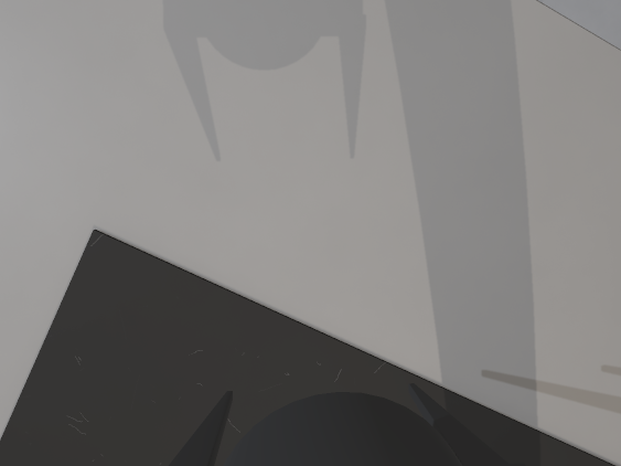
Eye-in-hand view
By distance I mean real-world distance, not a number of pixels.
distance from the spot at pixel column 324, row 346 to the spot at pixel column 520, row 307 is roughly thirteen centimetres
From the viewpoint of this photo, the spot at pixel column 321, row 298 is twenty-six centimetres away.
The spot at pixel column 11, row 151 is at a depth of twenty-four centimetres.
Going straight from the spot at pixel column 321, row 298 to the spot at pixel column 350, row 96 covers twelve centimetres.
The distance between the camera and the spot at pixel column 350, row 96 comes out to twenty-four centimetres.
The distance between the lens and the spot at pixel column 509, row 204 is twenty-five centimetres.
